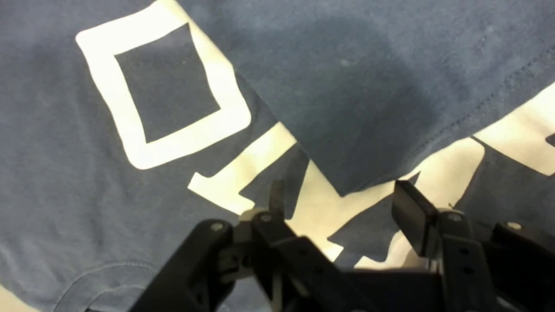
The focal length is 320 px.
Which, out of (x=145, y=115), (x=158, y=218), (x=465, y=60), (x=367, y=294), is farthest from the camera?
(x=158, y=218)

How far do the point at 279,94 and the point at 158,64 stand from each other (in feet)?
0.213

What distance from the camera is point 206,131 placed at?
6.96 inches

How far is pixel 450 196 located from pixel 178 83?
0.160 m

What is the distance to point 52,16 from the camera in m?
0.161

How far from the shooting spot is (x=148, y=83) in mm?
170

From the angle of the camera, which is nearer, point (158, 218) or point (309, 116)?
point (309, 116)

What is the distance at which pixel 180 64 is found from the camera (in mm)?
164

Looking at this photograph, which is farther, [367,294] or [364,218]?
[364,218]

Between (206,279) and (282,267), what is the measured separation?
0.075 ft

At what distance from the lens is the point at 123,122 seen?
0.588ft

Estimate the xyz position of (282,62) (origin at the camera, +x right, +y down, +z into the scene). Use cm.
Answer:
(0.2, -4.7, 15.9)

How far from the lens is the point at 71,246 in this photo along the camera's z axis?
0.214m

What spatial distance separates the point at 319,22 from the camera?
151 mm

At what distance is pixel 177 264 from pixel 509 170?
0.563 ft

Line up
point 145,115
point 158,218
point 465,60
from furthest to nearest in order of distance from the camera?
point 158,218, point 145,115, point 465,60

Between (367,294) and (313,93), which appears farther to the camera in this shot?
(313,93)

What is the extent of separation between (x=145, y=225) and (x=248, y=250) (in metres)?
0.115

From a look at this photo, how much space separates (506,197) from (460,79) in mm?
74

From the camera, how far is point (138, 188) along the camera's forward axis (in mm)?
194

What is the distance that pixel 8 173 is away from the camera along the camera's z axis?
0.198 m

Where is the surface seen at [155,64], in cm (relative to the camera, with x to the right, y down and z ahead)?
(-6.4, -4.8, 16.6)

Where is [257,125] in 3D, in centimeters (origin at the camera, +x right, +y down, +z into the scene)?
(-1.2, -1.7, 17.3)
